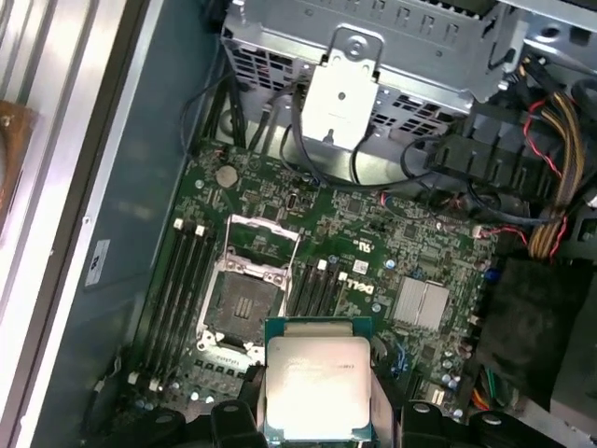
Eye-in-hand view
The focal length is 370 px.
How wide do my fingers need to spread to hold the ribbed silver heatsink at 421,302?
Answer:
About 4.5cm.
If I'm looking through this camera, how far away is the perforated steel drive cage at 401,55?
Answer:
About 26.9cm.
